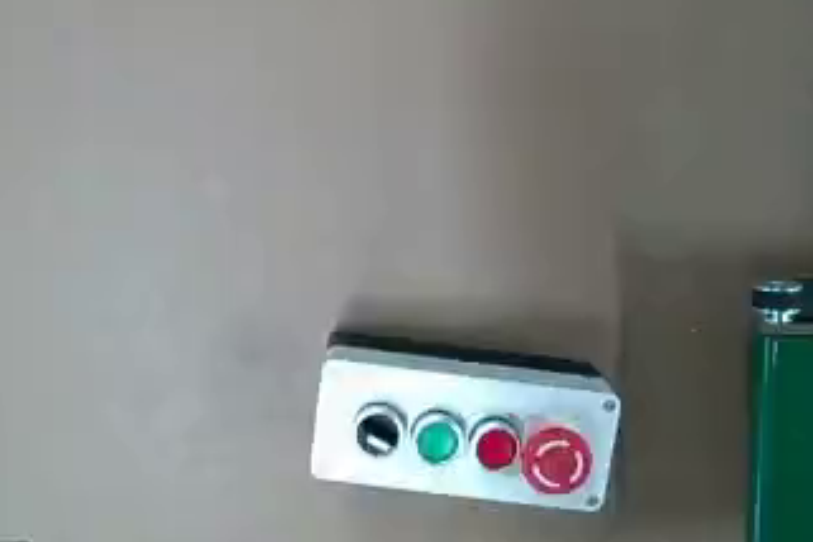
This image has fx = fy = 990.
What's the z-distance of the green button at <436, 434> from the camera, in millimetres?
547 mm
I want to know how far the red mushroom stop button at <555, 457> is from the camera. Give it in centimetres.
54 cm
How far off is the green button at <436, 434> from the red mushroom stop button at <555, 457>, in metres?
0.07 m
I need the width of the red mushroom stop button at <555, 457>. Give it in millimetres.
38 mm
